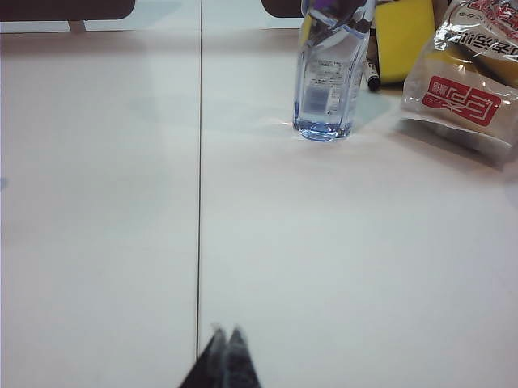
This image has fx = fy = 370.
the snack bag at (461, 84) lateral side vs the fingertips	right
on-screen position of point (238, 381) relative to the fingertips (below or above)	below
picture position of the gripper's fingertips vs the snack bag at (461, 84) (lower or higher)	lower
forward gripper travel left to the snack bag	264 millimetres
